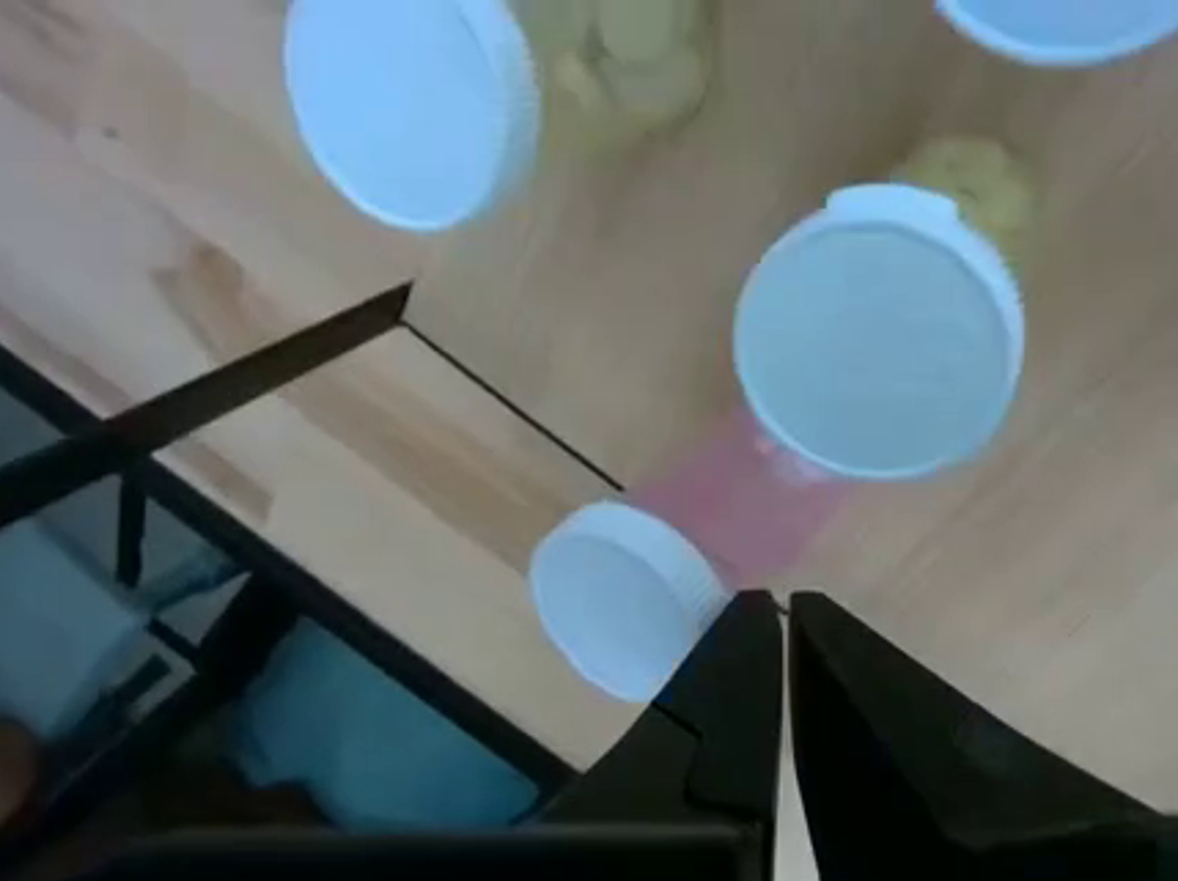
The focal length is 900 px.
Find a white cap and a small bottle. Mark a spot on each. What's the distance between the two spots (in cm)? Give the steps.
White cap: pixel (877, 314), depth ~ 8.0 cm
Small bottle: pixel (451, 91), depth ~ 8.5 cm
Gap across the image ~ 4.5 cm
Depth gap = 8.5 - 8.0 = 0.5 cm
Straight-line distance = sqrt(gap across the image**2 + depth gap**2) = sqrt(4.5**2 + 0.5**2) = 4.5 cm
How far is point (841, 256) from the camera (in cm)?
7.9
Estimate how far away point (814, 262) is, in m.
0.080
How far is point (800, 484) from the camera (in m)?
0.164
